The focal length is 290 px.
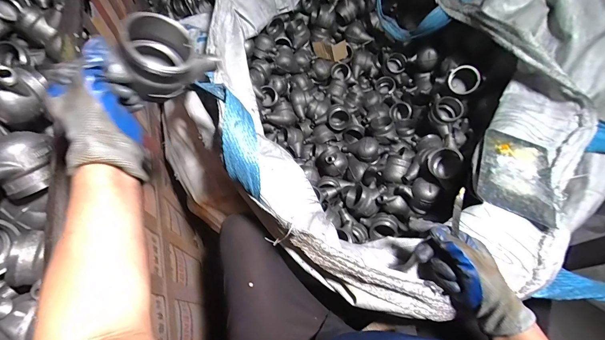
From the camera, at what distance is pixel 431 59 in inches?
39.78

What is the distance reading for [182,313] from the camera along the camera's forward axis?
73.5cm

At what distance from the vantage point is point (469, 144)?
2.811 ft

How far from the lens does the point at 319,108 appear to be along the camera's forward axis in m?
1.153

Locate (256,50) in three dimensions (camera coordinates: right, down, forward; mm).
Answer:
(-172, -449, 1103)

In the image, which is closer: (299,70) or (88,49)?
(88,49)

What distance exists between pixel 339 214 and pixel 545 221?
0.509m

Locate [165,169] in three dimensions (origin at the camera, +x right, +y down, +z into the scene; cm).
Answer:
(-42.2, -0.3, 90.8)

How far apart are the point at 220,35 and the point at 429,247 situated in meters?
0.774

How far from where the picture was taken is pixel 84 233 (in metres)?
0.263

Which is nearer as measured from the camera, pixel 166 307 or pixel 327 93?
pixel 166 307

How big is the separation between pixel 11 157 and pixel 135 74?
9.63 inches

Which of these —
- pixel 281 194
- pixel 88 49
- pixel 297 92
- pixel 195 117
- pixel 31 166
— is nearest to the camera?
pixel 88 49

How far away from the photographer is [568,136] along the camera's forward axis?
586mm

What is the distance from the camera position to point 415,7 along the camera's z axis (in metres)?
1.012

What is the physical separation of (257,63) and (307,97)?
231mm

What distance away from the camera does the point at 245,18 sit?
3.286ft

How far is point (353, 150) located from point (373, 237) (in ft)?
1.076

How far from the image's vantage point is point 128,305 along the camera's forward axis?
0.869 feet

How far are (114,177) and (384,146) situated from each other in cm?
88.5

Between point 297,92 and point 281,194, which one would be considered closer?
point 281,194

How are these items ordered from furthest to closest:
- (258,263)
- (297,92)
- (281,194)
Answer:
(297,92) > (281,194) > (258,263)

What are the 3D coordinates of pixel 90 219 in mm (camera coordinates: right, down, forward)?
(-193, 45, 268)
